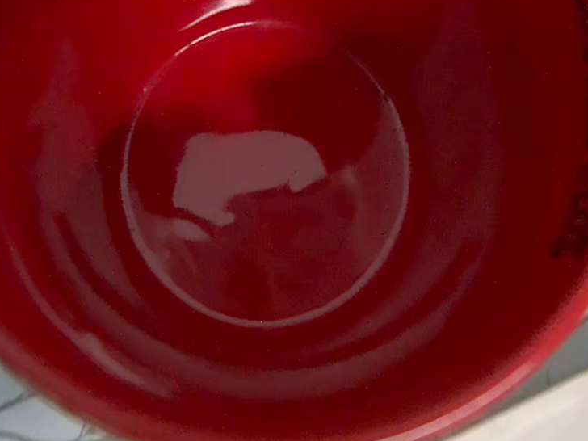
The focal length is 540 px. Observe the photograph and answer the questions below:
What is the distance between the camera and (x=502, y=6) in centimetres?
9.1

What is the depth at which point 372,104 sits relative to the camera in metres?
0.128

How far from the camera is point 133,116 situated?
0.399ft

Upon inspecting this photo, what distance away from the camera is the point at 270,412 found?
0.073 meters

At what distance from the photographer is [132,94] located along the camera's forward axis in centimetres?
12.0

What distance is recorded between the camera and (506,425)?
20.3 centimetres

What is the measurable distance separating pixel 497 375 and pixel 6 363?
0.051m

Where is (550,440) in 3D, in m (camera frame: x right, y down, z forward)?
(0.090, 0.070, 0.203)

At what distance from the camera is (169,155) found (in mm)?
124

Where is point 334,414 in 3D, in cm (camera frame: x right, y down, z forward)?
(0.5, 2.1, 6.9)

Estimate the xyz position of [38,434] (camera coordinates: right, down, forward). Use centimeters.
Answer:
(-8.7, 6.6, 20.0)

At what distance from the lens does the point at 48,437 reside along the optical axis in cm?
20.0

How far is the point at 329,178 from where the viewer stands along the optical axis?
127 millimetres
